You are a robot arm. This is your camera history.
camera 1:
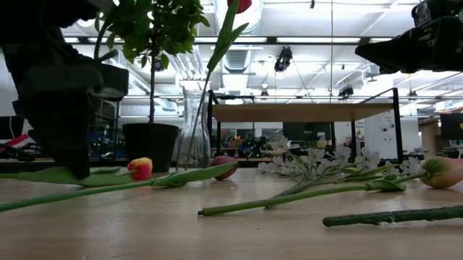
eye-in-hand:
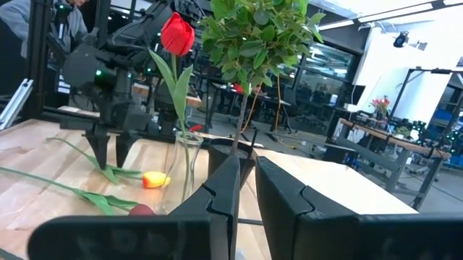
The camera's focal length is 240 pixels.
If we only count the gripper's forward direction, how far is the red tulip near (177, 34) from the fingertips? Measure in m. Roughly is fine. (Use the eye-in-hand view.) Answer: About 0.21 m.
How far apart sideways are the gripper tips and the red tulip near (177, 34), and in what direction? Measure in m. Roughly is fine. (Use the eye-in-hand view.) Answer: Left: 0.07 m.
